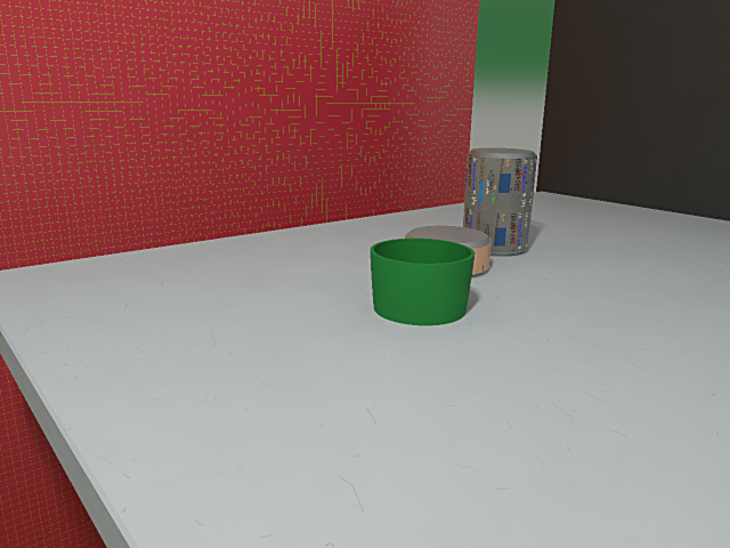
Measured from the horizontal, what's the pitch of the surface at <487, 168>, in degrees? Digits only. 90
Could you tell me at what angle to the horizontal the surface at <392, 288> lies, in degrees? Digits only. 85
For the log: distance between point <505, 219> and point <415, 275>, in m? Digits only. 0.233
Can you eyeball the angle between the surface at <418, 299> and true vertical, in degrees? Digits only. 5
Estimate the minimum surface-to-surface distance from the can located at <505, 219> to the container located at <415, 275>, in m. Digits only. 0.148
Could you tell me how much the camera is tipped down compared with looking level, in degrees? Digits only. 17
